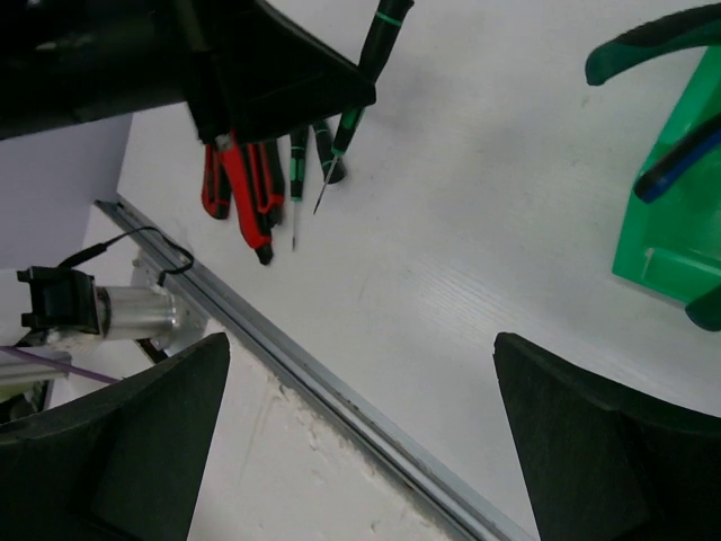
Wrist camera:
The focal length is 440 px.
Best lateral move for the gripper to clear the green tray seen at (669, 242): left.
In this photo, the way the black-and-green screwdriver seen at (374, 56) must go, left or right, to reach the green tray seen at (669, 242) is right.
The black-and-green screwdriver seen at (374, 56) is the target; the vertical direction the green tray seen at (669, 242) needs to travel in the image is up.
